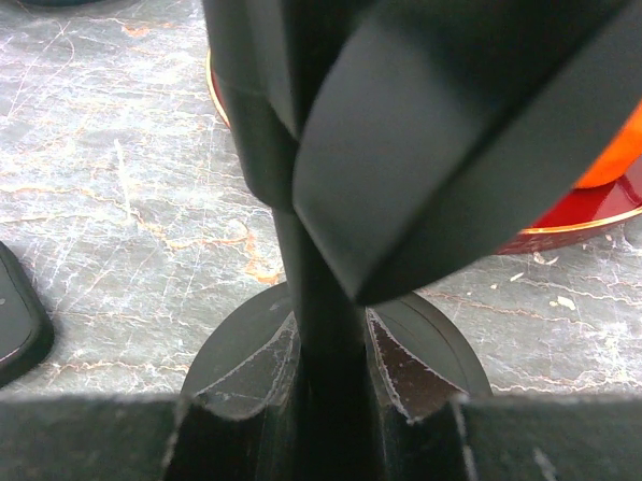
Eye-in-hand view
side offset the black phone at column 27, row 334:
12.0 cm left.
